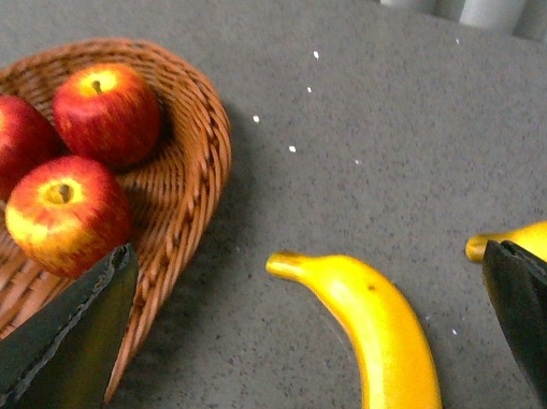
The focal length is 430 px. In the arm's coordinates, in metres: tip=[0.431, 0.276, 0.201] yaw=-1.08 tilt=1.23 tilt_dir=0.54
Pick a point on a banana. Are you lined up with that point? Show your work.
Banana: at (377, 319)
Spot straight below the gripper: (321, 404)
Offset right in the picture ~ 0.032 m
Offset up in the picture ~ 0.033 m
Picture right, in the arm's axes = (cos(yaw), sin(yaw)) = (cos(-1.08), sin(-1.08)) = (0.471, -0.882)
Picture up, in the arm's axes = (-sin(yaw), cos(yaw)) = (0.882, 0.471)
Move = offset right * picture right + offset up * picture up = 0.032 * (0.471, -0.882) + 0.033 * (0.882, 0.471) = (0.044, -0.013) m
Target = tip + move = (0.431, 0.276) + (0.044, -0.013) = (0.475, 0.263) m
Length of the move = sqrt(0.044**2 + (-0.013)**2) = 0.046 m
Lined up (within 0.02 m)? 0.046 >= 0.02, so no
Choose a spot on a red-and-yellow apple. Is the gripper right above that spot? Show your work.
Red-and-yellow apple: at (67, 214)
Spot straight below the gripper: (321, 404)
Offset right in the picture ~ -0.139 m
Offset up in the picture ~ 0.087 m
Picture right, in the arm's axes = (cos(yaw), sin(yaw)) = (cos(-1.08), sin(-1.08)) = (0.471, -0.882)
Picture up, in the arm's axes = (-sin(yaw), cos(yaw)) = (0.882, 0.471)
Move = offset right * picture right + offset up * picture up = -0.139 * (0.471, -0.882) + 0.087 * (0.882, 0.471) = (0.011, 0.164) m
Target = tip + move = (0.431, 0.276) + (0.011, 0.164) = (0.442, 0.440) m
Length of the move = sqrt(0.011**2 + 0.164**2) = 0.164 m
Lined up (within 0.02 m)? 0.164 >= 0.02, so no
